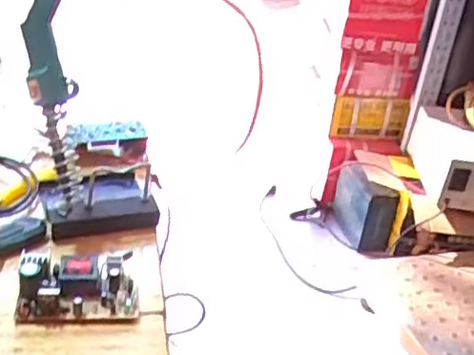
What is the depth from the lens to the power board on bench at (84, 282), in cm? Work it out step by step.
Edges: (18, 291), (138, 288)
Actual size across the line of sight ≈ 10.2 cm
Size in the image = sqrt((138 - 18)^2 + (291 - 288)^2) = 120 px
Focal length ≈ 600 px
Distance = focal length * actual size / size in the image = 600 * 10.2 / 120 = 51.0 cm
